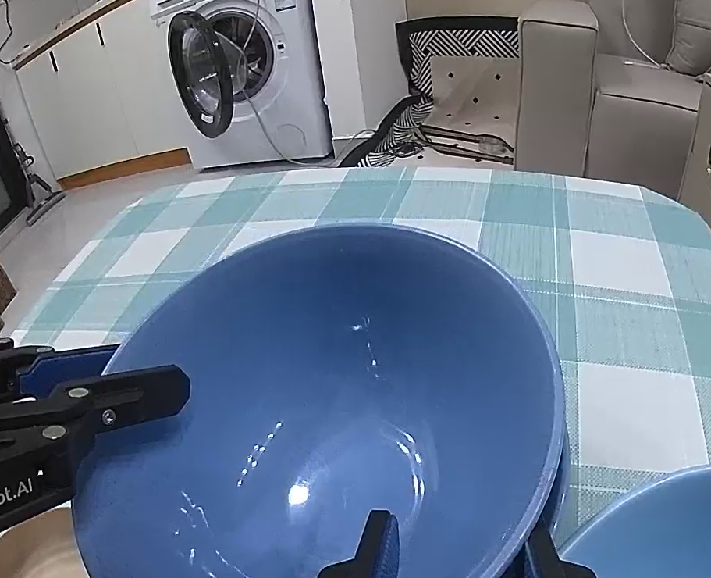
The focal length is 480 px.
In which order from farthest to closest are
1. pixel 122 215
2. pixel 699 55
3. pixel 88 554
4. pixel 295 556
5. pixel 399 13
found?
pixel 399 13
pixel 699 55
pixel 122 215
pixel 295 556
pixel 88 554

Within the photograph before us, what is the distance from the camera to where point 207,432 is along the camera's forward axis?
0.191 m

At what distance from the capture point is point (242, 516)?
17.8cm

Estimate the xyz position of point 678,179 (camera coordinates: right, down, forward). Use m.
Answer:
(0.799, -0.338, 1.020)

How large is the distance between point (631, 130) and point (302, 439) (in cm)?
116.0

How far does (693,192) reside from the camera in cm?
77.6

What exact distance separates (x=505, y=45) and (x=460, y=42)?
0.176 m

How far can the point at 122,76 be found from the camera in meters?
1.767

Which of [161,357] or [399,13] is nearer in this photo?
[161,357]

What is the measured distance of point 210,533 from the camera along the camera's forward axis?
0.544 ft

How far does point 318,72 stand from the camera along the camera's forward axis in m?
1.498

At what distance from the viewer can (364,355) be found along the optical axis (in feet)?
0.669

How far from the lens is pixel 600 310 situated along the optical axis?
0.290 m

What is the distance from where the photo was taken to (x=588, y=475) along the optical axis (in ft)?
0.664

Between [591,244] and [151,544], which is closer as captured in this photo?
[151,544]

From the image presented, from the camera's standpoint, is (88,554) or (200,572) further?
(200,572)

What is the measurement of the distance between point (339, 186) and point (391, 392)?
0.329 meters

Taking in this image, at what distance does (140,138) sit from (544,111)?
1.712 metres

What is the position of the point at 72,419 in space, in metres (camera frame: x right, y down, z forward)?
(-0.084, 0.031, 0.119)

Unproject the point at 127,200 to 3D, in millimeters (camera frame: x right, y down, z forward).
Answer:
(-995, -432, 1902)

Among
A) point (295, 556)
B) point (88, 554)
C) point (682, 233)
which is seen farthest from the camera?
point (682, 233)

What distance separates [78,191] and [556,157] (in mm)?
2329

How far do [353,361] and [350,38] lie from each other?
1.449 m
